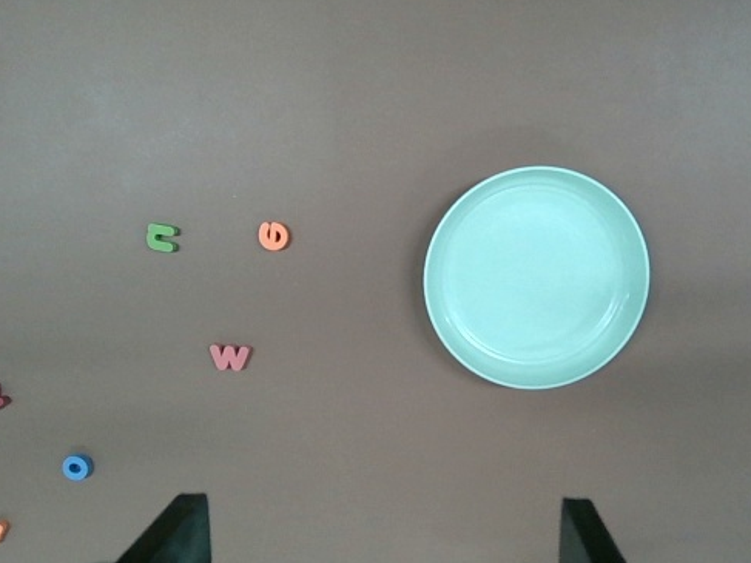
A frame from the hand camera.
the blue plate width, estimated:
196 millimetres
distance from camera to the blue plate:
538 millimetres
